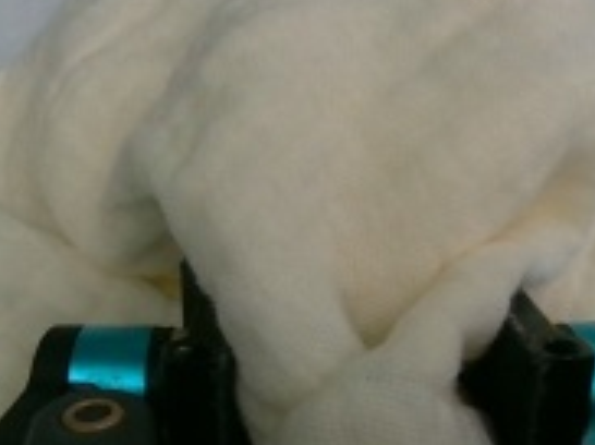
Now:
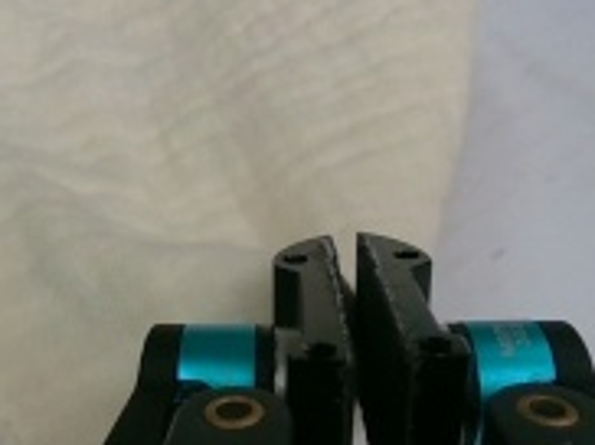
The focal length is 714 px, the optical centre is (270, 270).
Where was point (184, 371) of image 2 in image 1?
on the gripper
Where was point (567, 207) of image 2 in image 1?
out of view
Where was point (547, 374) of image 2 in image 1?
on the gripper
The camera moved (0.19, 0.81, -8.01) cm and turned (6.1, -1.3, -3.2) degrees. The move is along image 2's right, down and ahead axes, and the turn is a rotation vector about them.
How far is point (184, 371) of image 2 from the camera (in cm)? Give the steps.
Same point in image 1: it moves with the camera, so can't triangulate
Estimated depth: about 8.5 cm
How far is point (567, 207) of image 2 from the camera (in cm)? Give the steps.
Same point in image 1: out of view, so can't triangulate
Estimated depth: about 21.8 cm
